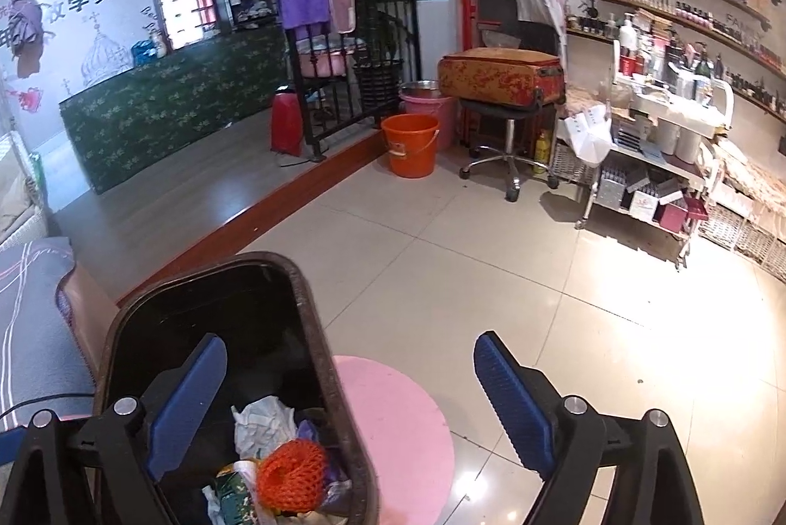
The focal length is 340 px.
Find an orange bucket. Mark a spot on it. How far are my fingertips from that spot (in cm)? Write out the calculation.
Where the fingertips would meet: at (355, 342), depth: about 12.9 cm
Orange bucket: at (411, 145), depth: about 148.3 cm
Forward = object depth - fingertip depth = 148.3 - 12.9 = 135.4 cm
Right of the fingertips: about 26.9 cm
Down from the fingertips: about -51.2 cm
Straight-line distance = sqrt(forward^2 + right^2 + down^2) = sqrt(135.4^2 + 26.9^2 + (-51.2)^2) = 147.2 cm
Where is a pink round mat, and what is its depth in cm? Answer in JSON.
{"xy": [394, 440], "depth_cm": 40.2}
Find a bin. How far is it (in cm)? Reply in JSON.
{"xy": [264, 260], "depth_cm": 31.2}
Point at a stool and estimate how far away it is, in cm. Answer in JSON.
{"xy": [511, 137], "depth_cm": 138.5}
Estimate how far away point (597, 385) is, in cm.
66.4
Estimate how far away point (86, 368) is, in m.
0.218
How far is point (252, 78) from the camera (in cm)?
236.6
